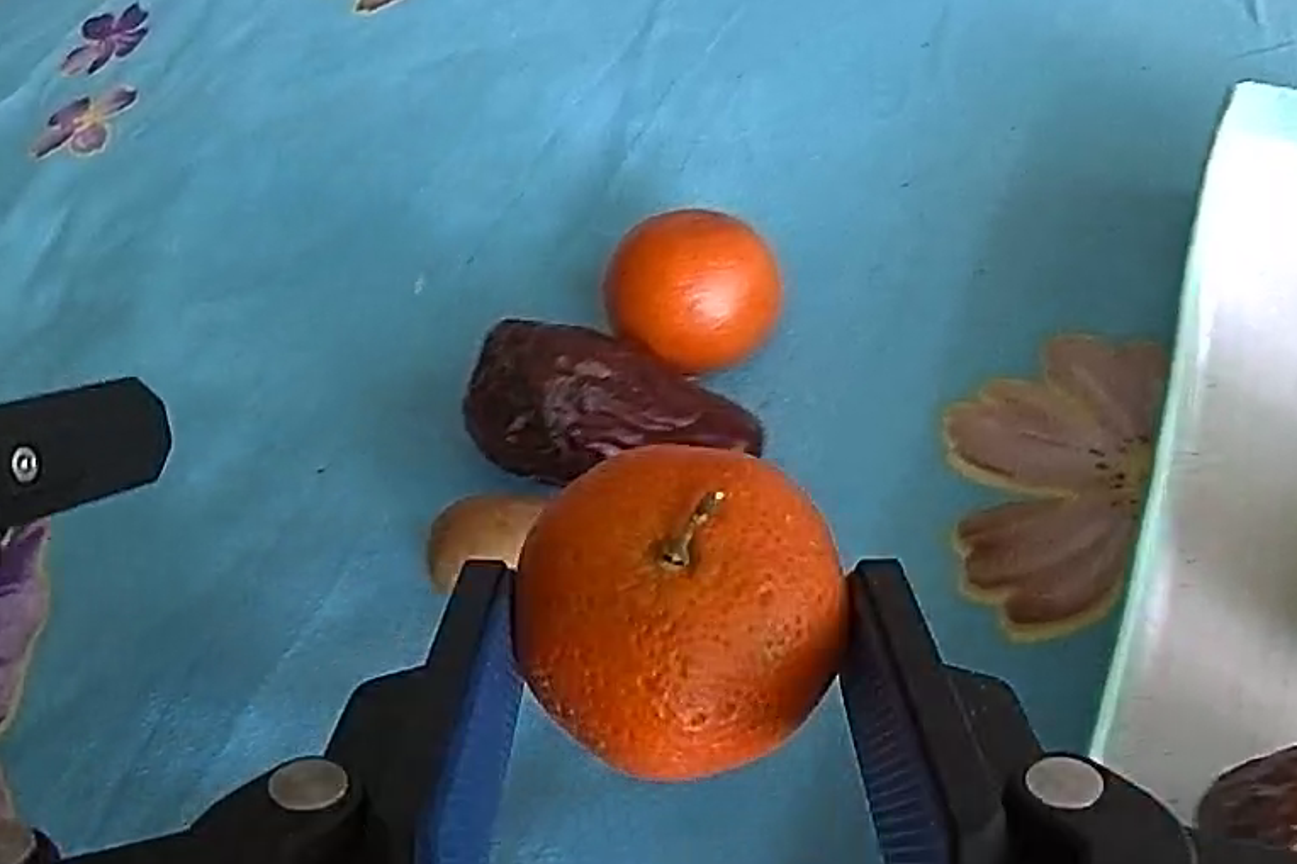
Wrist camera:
Taking image rows numbered from the bottom, is the row of the dark date at pixel 584,421 minus the row of the orange tangerine at pixel 686,608 positive or negative?
Positive.
If a second camera were placed far out along the first camera's view direction, facing back at it, which object would it see as more distant, the orange tangerine at pixel 686,608 or the small tan fruit at pixel 482,532?
The orange tangerine.
